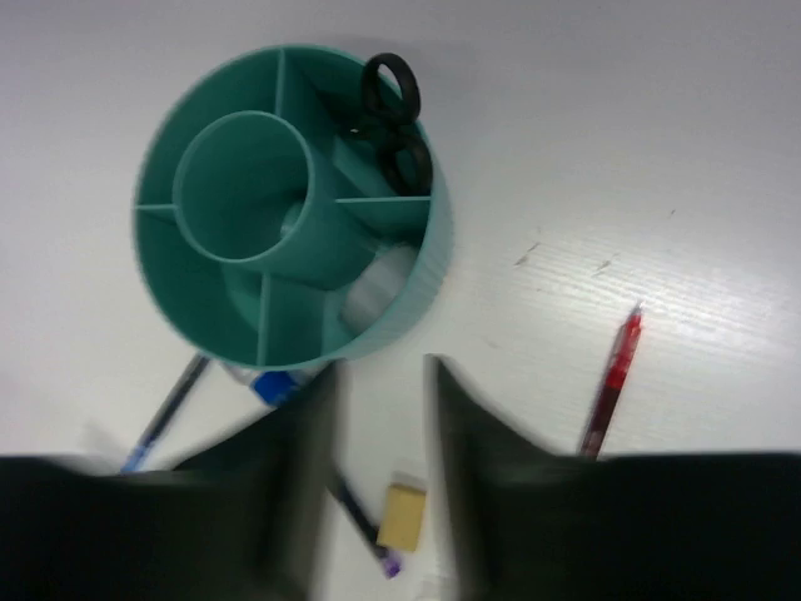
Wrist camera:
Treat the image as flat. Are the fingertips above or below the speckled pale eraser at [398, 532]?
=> The fingertips appear above the speckled pale eraser at [398, 532] in the image.
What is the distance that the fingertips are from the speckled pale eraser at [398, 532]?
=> About 16.8 cm from the speckled pale eraser at [398, 532].
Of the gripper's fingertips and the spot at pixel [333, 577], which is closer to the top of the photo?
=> The gripper's fingertips are closer to the top edge than the spot at pixel [333, 577].
